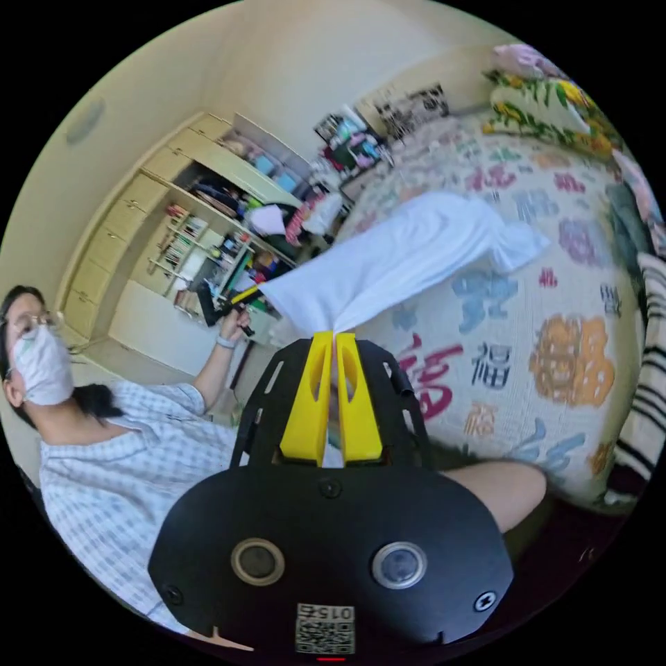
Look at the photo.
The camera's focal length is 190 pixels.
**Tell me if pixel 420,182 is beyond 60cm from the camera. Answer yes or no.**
Yes.

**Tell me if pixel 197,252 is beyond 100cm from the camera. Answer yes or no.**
Yes.

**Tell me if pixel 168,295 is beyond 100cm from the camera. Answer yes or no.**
Yes.

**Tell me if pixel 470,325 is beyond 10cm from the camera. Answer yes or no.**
Yes.

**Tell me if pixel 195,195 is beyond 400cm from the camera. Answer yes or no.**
No.

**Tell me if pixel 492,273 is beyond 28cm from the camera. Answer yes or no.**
Yes.

